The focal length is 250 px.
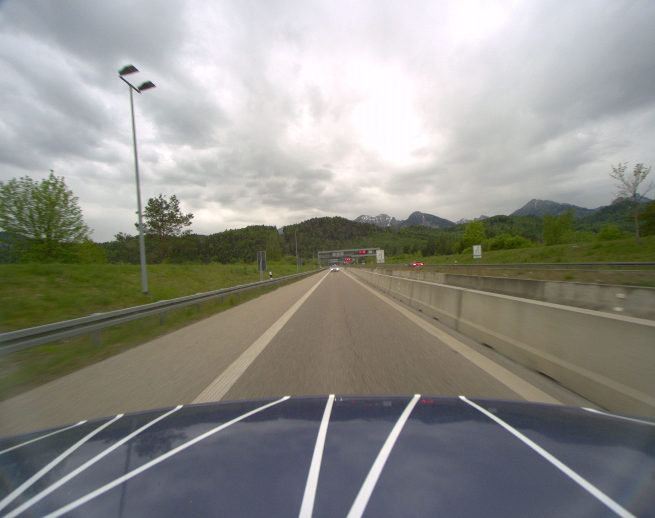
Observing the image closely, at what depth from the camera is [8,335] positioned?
260 inches

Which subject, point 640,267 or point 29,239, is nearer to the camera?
point 640,267

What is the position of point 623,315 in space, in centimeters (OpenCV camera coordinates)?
(671, 129, 555)

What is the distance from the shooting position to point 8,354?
3709mm

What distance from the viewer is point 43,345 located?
4.14m

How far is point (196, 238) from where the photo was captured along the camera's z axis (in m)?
28.3

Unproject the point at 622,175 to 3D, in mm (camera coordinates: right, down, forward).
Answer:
(27943, -7853, 23647)

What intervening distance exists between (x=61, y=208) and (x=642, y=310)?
27.3 meters

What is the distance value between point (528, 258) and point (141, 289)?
132 ft

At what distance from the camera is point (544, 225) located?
3919 centimetres

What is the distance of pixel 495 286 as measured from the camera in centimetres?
1013

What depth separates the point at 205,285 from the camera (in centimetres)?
1867

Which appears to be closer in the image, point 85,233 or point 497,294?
point 497,294

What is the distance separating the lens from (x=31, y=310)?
808 centimetres

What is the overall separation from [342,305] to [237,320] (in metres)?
4.09

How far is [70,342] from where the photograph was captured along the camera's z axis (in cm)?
449

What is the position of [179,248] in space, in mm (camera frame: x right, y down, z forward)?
(-15733, -1092, 27518)

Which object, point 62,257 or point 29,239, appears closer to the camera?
point 62,257

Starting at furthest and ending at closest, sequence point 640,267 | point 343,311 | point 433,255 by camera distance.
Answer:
point 433,255 → point 640,267 → point 343,311

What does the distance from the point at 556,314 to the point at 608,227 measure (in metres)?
35.4

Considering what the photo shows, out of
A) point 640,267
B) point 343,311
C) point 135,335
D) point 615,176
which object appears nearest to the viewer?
point 135,335

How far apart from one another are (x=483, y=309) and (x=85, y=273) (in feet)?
57.2

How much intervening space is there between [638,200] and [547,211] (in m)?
16.4
